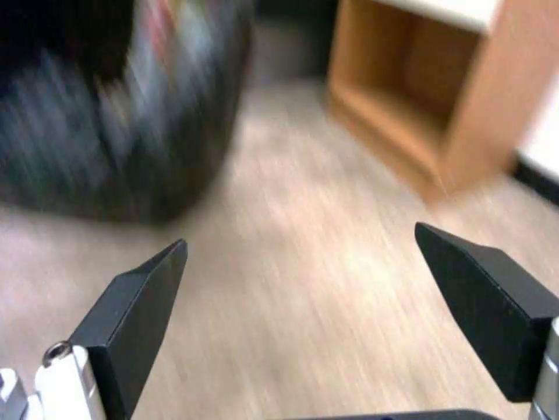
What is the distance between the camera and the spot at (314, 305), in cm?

41.3 centimetres

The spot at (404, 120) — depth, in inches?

28.1 inches

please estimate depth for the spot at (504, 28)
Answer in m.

0.500 metres

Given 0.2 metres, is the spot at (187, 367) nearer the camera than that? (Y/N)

N

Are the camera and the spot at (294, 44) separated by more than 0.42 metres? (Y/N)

Y

